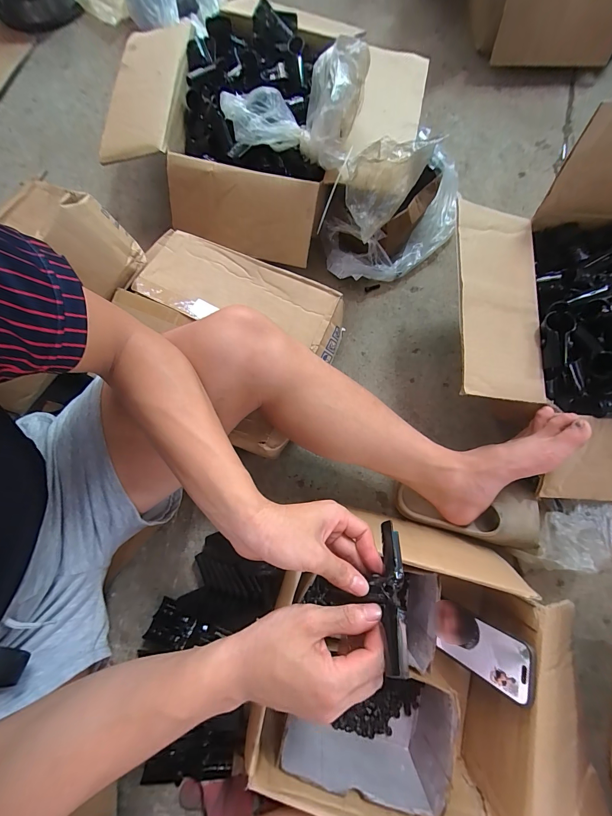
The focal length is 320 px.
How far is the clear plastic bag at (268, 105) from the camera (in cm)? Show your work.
Edges: (219, 102), (362, 102)
True span ≈ 22.1 cm
Apparent span = 362 − 219 = 143 px
Depth = focal length × true span / apparent span = 320 × 22.1 / 143 = 49.5 cm
